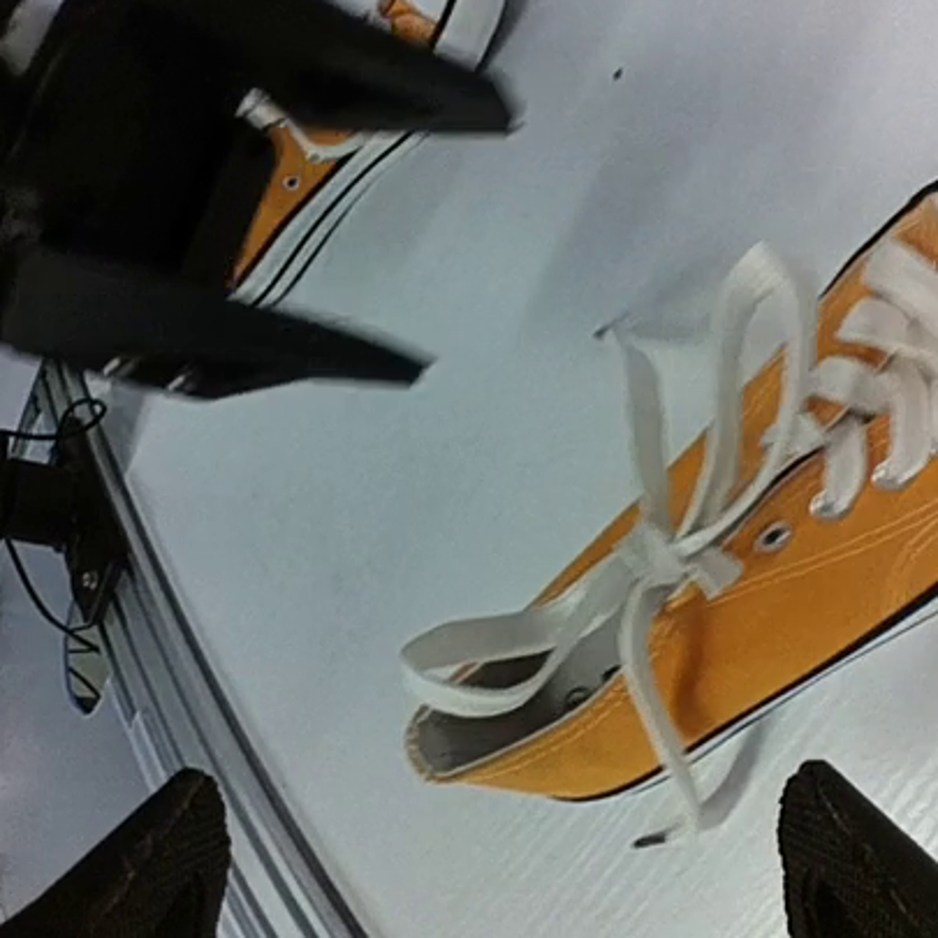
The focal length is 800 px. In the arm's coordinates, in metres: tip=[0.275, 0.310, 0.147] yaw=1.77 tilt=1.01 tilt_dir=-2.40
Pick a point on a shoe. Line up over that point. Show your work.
Shoe: at (920, 429)
Going straight down, the gripper lands at: (845, 718)
Error right in the picture ≈ 0.039 m
Error up in the picture ≈ 0.067 m
Picture right, in the arm's axes = (cos(yaw), sin(yaw)) = (cos(1.77), sin(1.77)) = (-0.198, 0.980)
Picture up, in the arm's axes = (-sin(yaw), cos(yaw)) = (-0.980, -0.198)
Move = error right · picture right + error up · picture up = 0.039 · (-0.198, 0.980) + 0.067 · (-0.980, -0.198) = (-0.073, 0.025) m
Goal = tip + move = (0.275, 0.310) + (-0.073, 0.025) = (0.202, 0.335) m
Distance to move = √((-0.073)² + 0.025²) = 0.077 m
Lined up before moving (within 0.02 m)? 0.077 ≥ 0.02, so no
